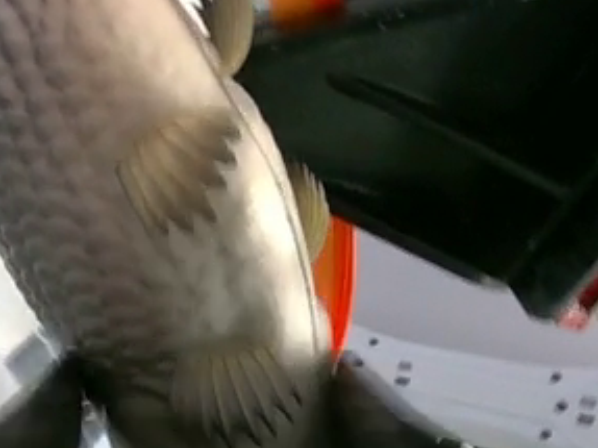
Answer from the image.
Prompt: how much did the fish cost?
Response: i can't tell the price of the fish from a photo.

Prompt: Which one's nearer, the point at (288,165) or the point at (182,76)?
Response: The point at (182,76)

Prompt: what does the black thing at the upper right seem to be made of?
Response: probably plastic

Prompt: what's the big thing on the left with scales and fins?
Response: it looks like a fish, maybe a toy one.

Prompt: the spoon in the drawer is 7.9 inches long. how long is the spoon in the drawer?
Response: the spoon in the drawer is 7.9 inches long.

